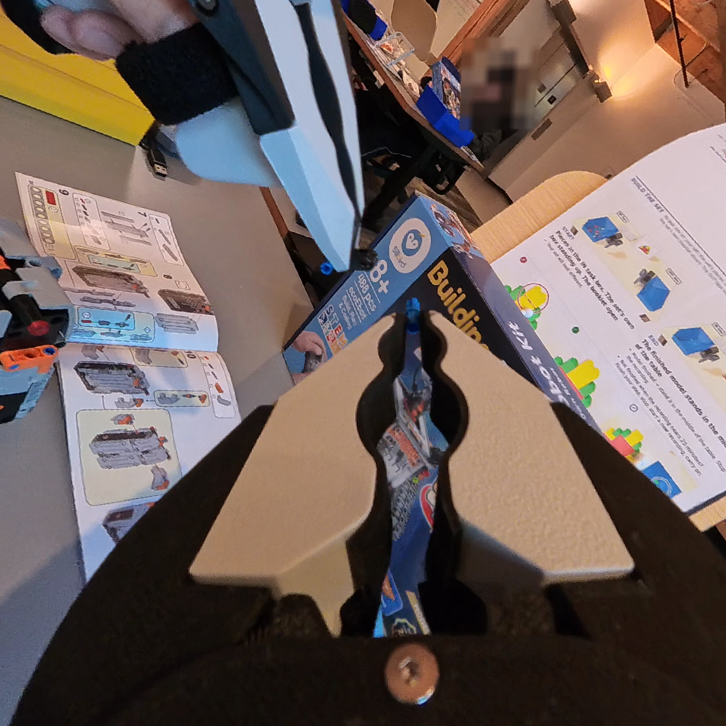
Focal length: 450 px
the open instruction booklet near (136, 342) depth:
0.391 metres
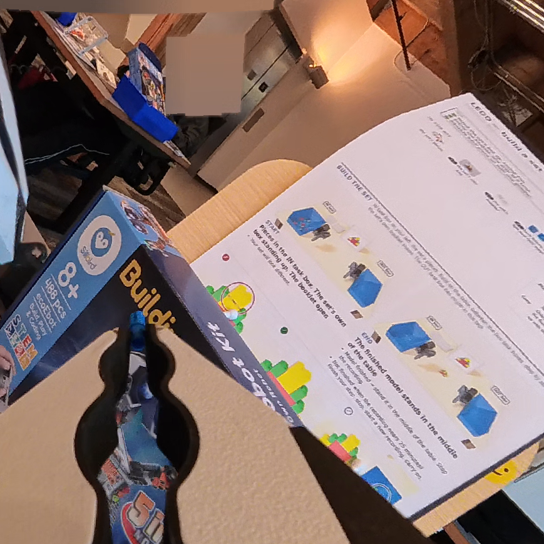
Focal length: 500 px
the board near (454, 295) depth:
0.466 metres
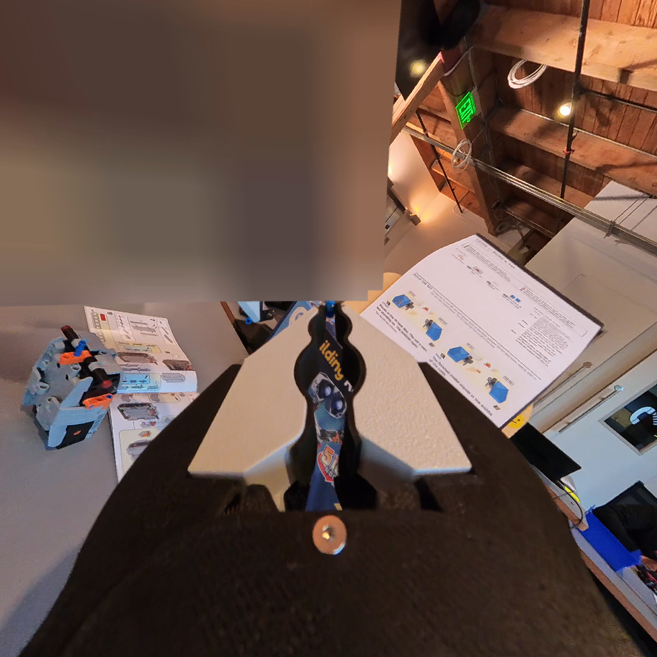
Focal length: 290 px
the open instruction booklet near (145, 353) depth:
0.455 metres
